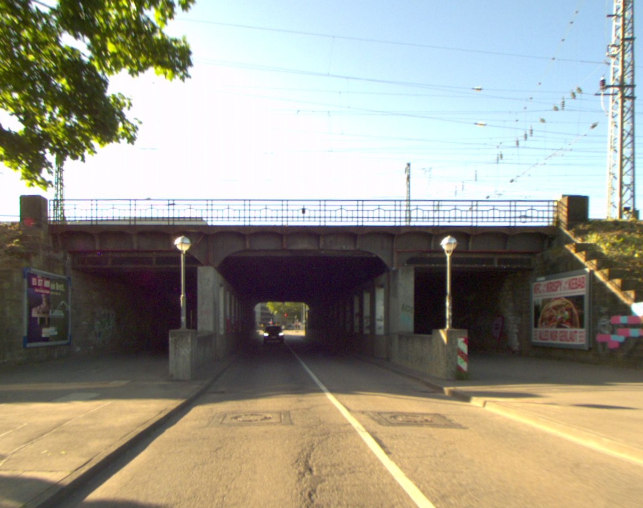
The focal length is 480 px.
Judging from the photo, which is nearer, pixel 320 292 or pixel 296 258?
pixel 296 258

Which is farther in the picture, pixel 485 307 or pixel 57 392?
pixel 485 307

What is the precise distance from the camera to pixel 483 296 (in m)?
26.9

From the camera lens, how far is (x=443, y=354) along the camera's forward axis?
46.0 feet

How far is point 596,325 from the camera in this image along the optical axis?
17812 mm

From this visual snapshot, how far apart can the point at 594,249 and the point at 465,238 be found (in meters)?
4.68

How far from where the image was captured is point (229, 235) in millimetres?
20769

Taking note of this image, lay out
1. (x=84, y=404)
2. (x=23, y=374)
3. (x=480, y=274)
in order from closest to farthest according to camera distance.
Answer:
(x=84, y=404) < (x=23, y=374) < (x=480, y=274)

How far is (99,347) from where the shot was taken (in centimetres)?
2260

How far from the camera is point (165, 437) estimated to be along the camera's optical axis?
702 cm

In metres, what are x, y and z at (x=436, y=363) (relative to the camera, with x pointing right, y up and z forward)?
(3.30, -3.25, 14.26)

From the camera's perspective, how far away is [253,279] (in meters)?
30.9

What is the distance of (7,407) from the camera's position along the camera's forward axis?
8.43 m

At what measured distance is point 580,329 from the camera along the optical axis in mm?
18517

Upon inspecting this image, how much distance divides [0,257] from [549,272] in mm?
21185

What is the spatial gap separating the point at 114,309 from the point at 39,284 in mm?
8562

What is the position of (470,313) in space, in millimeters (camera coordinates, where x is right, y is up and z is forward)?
(8320, -3552, 28518)

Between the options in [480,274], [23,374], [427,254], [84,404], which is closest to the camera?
[84,404]

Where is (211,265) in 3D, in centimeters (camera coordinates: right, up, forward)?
(-472, -53, 2024)

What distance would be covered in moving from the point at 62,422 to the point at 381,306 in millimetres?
17597

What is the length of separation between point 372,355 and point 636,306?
11.3 meters

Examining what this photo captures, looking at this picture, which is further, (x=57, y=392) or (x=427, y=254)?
(x=427, y=254)

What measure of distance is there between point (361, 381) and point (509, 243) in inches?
403
